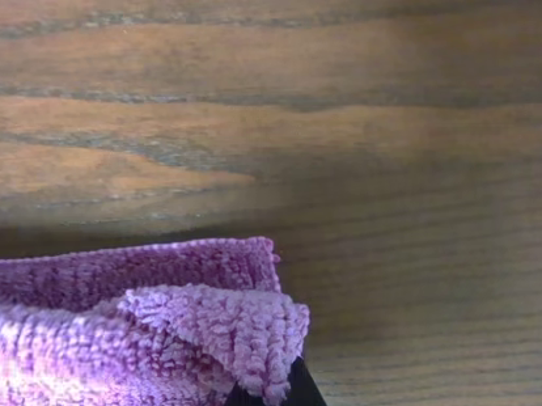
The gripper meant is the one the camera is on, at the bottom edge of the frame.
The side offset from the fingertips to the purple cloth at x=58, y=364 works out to 5.5 centimeters to the left.
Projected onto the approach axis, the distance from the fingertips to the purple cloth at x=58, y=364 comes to 1.4 centimeters.
